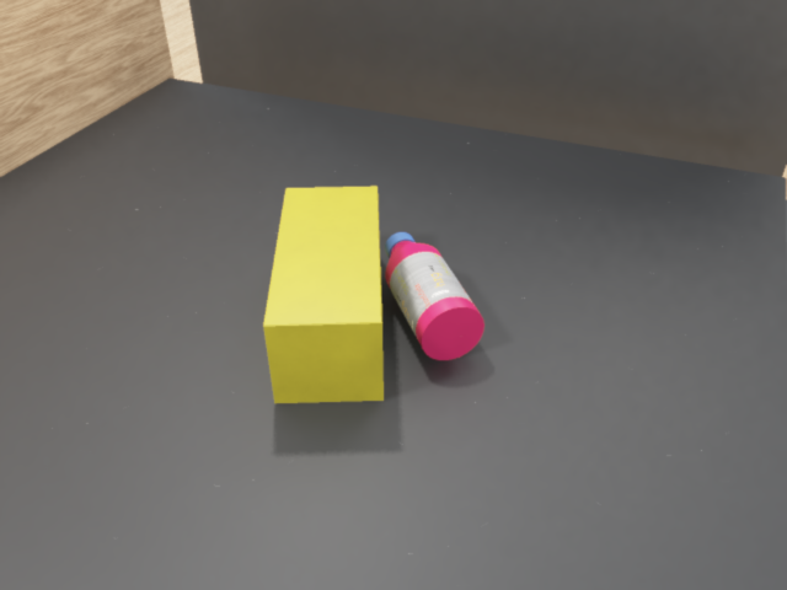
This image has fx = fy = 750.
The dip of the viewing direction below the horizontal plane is 37 degrees.
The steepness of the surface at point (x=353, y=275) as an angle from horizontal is 0 degrees.
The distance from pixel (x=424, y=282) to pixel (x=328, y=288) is 9 cm.
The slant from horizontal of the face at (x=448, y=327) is 90 degrees.
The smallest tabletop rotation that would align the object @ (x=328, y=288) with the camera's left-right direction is 88 degrees.
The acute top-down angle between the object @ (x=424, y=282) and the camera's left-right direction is 72 degrees.
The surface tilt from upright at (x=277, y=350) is 0 degrees.
